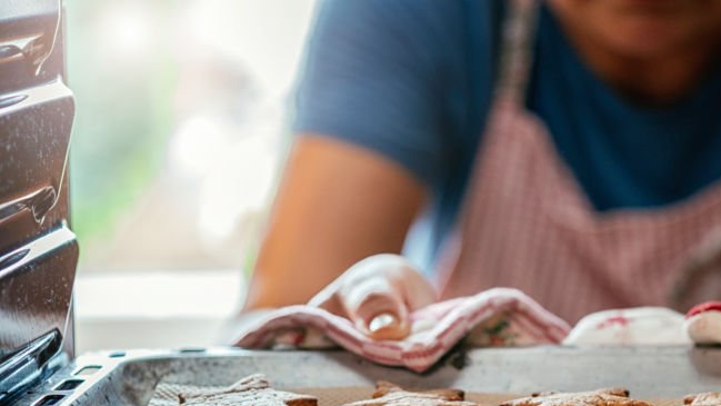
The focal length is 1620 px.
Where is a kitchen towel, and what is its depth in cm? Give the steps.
Pixel: (424, 328)
Edge pixels: (233, 342), (563, 322)
Apparent size = √((563 − 233)² + (342 − 322)²) = 331 px
Actual size ≈ 15.9 cm
Distance = focal length × actual size ÷ apparent size = 1620 × 15.9 ÷ 331 = 77.8 cm
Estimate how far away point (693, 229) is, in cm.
104.9
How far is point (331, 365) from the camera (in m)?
0.775
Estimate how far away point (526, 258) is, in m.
1.063
